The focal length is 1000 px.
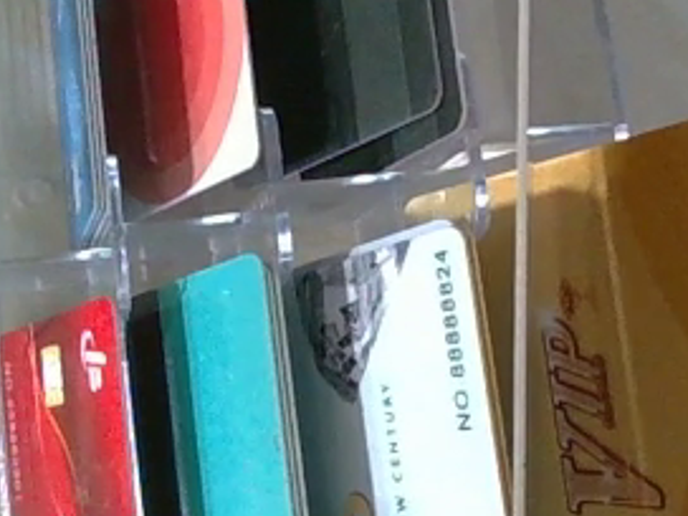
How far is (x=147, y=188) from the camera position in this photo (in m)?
0.182

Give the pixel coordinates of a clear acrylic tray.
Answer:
(21, 274)

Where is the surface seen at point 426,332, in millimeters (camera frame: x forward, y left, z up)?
(139, -12, -10)

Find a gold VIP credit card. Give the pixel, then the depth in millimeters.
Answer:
(669, 378), 128 millimeters

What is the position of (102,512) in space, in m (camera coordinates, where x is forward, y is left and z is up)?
(0.177, 0.040, -0.043)

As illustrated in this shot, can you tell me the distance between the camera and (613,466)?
0.129 metres

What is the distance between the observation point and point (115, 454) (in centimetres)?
17.4

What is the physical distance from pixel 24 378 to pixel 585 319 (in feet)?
0.387

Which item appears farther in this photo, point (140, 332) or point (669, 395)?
point (140, 332)

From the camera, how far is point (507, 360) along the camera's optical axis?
0.428ft

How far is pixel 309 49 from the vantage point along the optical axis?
0.159 m

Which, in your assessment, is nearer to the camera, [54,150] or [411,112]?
[411,112]

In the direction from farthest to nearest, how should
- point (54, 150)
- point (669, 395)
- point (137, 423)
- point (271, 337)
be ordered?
point (54, 150), point (137, 423), point (271, 337), point (669, 395)

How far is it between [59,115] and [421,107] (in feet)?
0.336

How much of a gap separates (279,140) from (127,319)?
0.140 feet

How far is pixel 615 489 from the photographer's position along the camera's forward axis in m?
0.129

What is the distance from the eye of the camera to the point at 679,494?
0.415 ft

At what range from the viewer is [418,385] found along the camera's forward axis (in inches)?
5.54

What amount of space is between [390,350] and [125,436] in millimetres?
52
